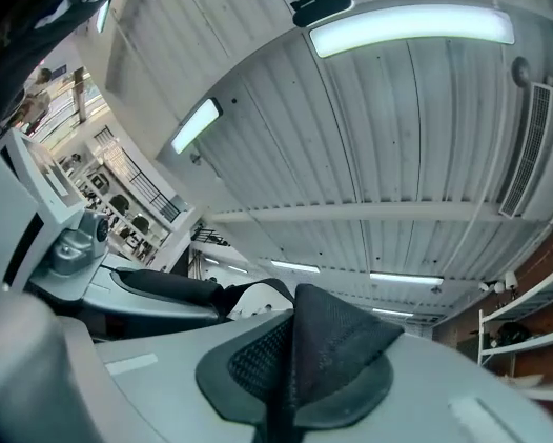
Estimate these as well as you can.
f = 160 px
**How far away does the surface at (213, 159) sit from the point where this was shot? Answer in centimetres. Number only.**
251

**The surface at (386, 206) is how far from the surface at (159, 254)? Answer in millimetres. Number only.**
4085

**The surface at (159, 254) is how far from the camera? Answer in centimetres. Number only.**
297

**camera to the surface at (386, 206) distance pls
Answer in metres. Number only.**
1.61

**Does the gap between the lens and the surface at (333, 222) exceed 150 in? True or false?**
False

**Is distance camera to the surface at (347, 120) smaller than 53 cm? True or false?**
False

